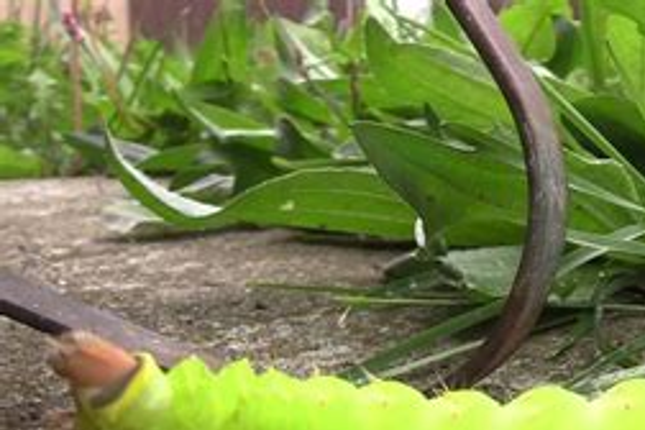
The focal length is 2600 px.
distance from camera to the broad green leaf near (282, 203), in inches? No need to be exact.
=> 15 inches
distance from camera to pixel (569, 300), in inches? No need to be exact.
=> 15 inches
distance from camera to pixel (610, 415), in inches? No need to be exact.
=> 11 inches
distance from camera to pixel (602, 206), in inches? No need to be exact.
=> 14 inches
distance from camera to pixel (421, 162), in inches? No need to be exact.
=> 14 inches
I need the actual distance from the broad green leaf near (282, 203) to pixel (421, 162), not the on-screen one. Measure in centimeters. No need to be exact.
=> 3 centimeters
